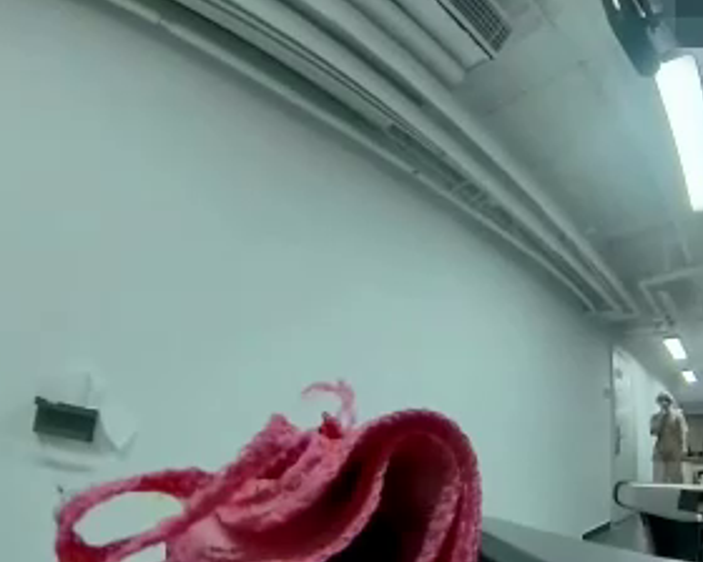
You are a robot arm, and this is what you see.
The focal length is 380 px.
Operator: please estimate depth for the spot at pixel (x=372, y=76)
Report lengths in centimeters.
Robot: 149.8
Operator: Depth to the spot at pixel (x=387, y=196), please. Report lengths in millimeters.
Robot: 1881
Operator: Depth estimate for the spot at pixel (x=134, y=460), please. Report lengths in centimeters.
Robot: 99.1
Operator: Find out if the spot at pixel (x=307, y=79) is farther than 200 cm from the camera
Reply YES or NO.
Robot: NO.
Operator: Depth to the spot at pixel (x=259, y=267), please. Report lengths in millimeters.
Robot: 1394
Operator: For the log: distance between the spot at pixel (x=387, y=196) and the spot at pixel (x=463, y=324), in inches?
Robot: 31.5
